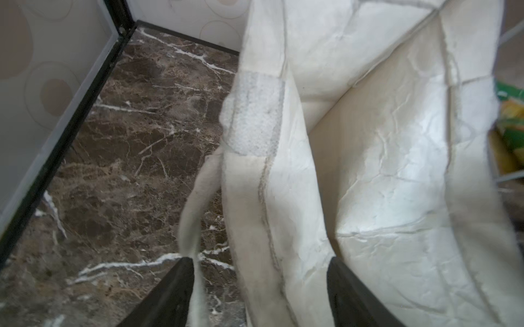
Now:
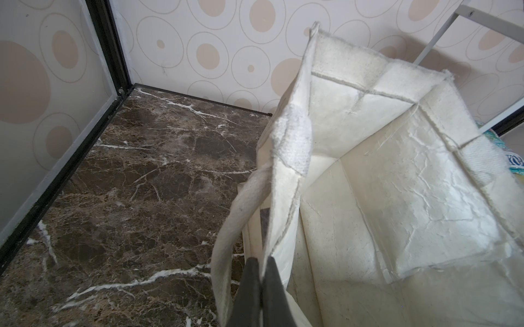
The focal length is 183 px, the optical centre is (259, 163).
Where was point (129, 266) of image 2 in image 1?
[136, 246]
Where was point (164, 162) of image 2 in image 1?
[172, 130]
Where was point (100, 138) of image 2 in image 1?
[100, 96]
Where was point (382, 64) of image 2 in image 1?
out of view
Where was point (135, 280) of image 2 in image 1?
[142, 261]
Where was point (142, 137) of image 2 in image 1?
[147, 97]
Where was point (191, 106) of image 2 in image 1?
[203, 57]
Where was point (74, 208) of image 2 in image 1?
[78, 180]
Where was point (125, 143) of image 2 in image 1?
[128, 104]
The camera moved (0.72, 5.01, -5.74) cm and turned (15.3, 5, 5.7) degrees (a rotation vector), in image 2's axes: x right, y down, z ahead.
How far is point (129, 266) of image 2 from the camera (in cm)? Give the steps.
Match in image 1: (136, 246)
Lens distortion: small, but non-square pixels can throw off triangulation
Depth ≈ 25.5 cm
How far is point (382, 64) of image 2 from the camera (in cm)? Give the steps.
Match in image 1: out of view, so can't triangulate
Depth ≈ 15.2 cm
